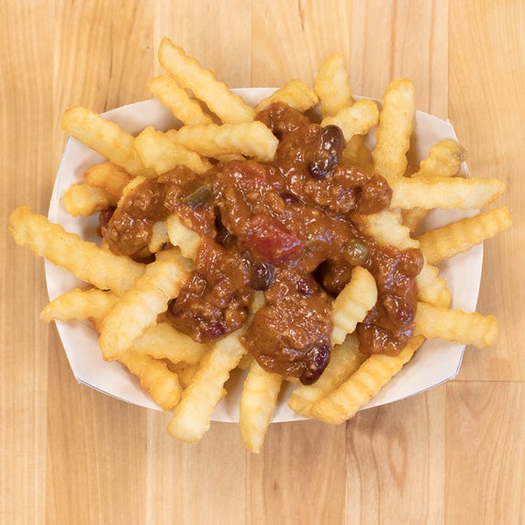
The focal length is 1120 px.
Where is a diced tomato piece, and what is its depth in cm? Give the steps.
Location: (272, 240)
Endpoints: (249, 227), (297, 255)
Size in the image = √((297 − 249)² + (255 − 227)²) = 56 px
Actual size ≈ 2.1 cm
Distance from the camera = focal length × actual size ÷ size in the image = 1120 × 2.1 ÷ 56 = 42.0 cm
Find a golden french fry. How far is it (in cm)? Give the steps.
Location: (73, 251)
Endpoints: (9, 219), (133, 283)
Size in the image = √((133 − 9)² + (283 − 219)²) = 140 px
Actual size ≈ 5.4 cm
Distance from the camera = focal length × actual size ÷ size in the image = 1120 × 5.4 ÷ 140 = 43.2 cm
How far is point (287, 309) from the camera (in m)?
0.421
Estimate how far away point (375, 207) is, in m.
0.418
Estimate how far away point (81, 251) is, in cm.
43.4
